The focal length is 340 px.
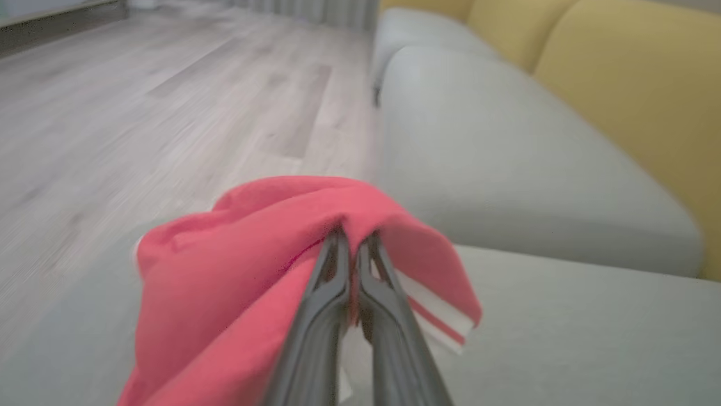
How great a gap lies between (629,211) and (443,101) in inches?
18.42

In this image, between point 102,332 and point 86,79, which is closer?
point 102,332

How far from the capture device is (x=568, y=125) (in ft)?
2.866

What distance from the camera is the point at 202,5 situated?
3153 mm

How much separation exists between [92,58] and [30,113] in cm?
67.4

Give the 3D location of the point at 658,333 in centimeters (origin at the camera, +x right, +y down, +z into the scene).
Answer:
(30.3, 13.3, 33.9)

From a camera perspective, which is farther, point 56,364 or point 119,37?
point 119,37

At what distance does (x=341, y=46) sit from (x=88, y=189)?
2291 mm

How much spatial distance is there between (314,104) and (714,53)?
1.391 meters

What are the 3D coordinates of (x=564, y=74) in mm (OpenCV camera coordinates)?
(747, -470, 1253)

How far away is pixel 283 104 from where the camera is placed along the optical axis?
160.5 cm

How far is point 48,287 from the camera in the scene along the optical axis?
659 mm

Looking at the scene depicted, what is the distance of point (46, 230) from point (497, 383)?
1.005 metres

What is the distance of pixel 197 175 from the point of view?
3.453ft

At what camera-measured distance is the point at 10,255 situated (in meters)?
0.695

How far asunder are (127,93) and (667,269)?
6.085 ft

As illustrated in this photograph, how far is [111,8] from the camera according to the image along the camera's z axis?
254.9cm

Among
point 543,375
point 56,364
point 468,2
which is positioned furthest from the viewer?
point 468,2

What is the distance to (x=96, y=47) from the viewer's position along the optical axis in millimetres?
1809

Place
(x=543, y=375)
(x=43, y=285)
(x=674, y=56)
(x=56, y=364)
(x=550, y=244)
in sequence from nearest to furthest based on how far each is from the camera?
1. (x=56, y=364)
2. (x=543, y=375)
3. (x=550, y=244)
4. (x=43, y=285)
5. (x=674, y=56)

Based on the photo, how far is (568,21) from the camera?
1.310m

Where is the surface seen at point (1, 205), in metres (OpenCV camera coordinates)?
(-0.919, 0.005, 0.802)

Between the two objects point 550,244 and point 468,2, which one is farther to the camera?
point 468,2
